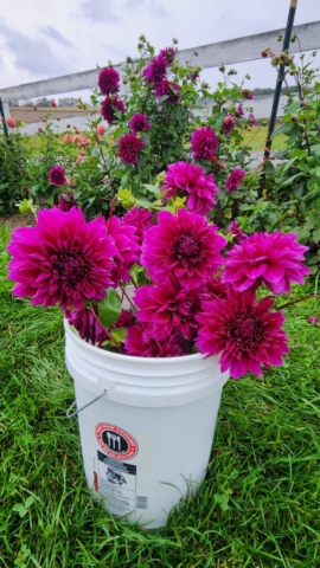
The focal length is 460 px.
The pink dahlia bloom seen at (61, 259) nearer to the lens than the warning label seen at (117, 484)?
=> yep
The bouquet of dahlias seen at (162, 284): more than 2 m from the lens or not?
=> nope
Please compute the straight-line distance between the warning label seen at (117, 484) and the pink dahlia bloom seen at (61, 259).
=> 0.579 m
the camera and the spot at (24, 430) less than 0.6 m apart?
=> nope
please estimate depth for the spot at (72, 472)
=> 1.240 m
